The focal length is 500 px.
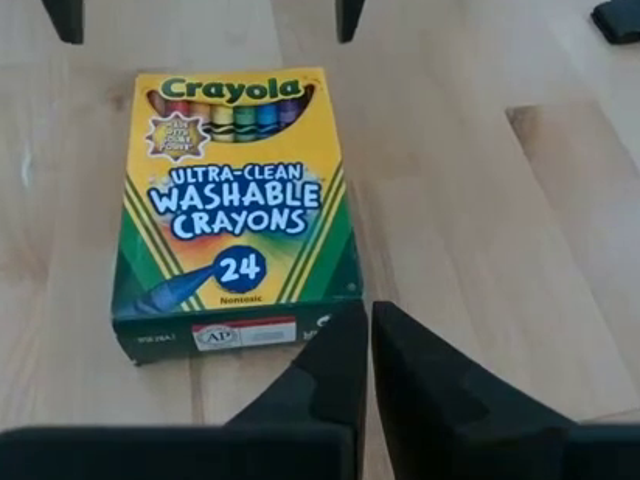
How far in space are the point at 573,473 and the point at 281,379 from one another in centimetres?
4.2

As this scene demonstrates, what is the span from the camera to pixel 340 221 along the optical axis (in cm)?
15.8

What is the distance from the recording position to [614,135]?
0.218 m

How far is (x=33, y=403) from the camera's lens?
0.496ft

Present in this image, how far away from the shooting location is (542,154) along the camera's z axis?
21.1cm

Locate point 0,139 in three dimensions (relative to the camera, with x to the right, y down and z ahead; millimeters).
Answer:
(-130, -41, 204)

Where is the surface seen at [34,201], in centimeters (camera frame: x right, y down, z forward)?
(-10.7, -1.5, 18.9)

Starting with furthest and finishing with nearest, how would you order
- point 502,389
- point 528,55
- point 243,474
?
point 528,55 > point 502,389 > point 243,474

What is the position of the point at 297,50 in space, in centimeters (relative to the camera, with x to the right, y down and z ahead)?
(-1.1, -9.1, 24.0)

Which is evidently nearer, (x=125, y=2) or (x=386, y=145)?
(x=386, y=145)

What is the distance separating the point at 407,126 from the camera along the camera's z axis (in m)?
0.216

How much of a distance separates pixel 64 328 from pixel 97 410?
0.031m

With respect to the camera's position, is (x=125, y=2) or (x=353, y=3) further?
(x=125, y=2)

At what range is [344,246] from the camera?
0.503 feet

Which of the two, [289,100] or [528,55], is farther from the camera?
[528,55]

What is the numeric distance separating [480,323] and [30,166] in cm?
18.0

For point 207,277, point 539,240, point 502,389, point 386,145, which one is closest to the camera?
point 502,389

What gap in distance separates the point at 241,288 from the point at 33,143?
0.123 meters

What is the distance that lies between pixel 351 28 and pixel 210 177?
0.213 ft

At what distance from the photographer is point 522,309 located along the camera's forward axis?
0.173 meters

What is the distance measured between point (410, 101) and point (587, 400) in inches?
5.44

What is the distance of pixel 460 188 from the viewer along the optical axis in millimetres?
200

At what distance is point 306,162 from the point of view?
0.556ft
